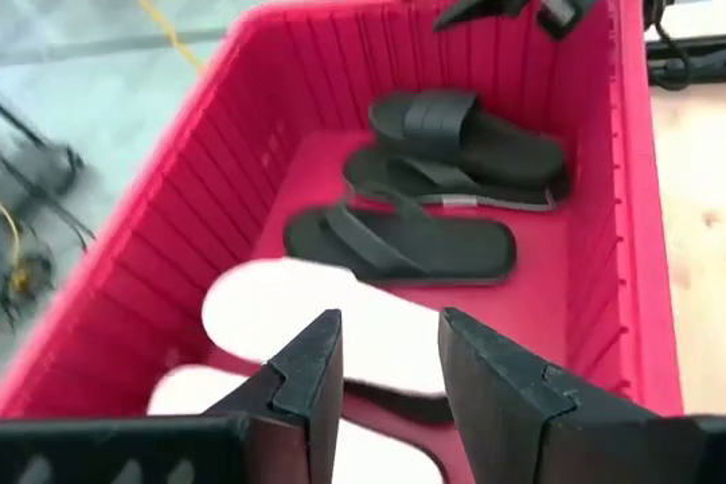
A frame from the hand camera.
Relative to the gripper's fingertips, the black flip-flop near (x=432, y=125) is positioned 8.4 cm to the right, 1.4 cm up and 42.9 cm forward.
